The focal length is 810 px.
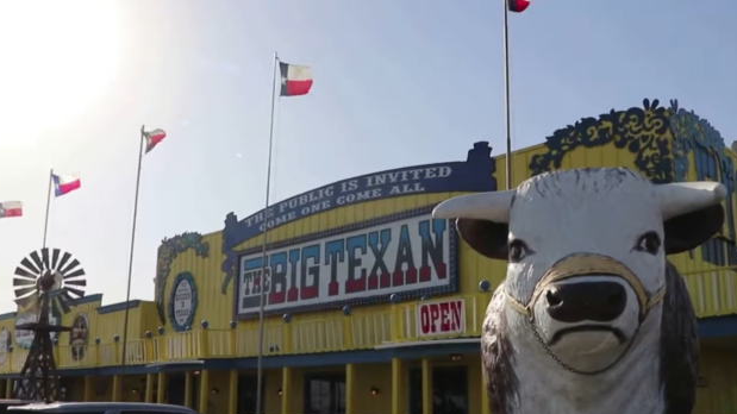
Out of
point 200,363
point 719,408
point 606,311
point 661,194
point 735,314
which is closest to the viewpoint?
point 606,311

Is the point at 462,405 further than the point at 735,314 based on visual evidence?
Yes

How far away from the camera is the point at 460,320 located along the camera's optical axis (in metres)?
12.6

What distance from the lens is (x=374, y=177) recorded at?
59.0ft

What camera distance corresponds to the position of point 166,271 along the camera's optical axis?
25231 millimetres

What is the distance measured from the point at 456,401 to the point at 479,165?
4709mm

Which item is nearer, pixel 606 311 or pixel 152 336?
pixel 606 311

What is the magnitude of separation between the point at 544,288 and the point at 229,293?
19715mm

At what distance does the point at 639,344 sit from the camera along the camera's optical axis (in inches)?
120

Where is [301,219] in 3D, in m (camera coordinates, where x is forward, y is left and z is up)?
(19.89, 1.64, -0.31)

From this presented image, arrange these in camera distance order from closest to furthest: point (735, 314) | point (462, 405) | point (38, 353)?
point (735, 314) → point (462, 405) → point (38, 353)

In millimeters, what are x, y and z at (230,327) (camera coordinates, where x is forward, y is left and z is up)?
(21304, 3628, -3181)

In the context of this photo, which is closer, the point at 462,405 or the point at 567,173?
the point at 567,173

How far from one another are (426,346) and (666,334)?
10.1m

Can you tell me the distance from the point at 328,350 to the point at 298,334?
4.92 feet

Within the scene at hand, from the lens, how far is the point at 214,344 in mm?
19144

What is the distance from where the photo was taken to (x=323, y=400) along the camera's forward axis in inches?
762

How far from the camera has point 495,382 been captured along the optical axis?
371 cm

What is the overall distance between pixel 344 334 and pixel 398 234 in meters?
2.46

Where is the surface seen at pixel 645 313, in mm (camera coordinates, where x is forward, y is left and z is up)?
(2970, -1038, -399)

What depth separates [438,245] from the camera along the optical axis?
53.0 ft

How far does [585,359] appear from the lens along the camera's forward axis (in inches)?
112

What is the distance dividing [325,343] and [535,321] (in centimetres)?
1441
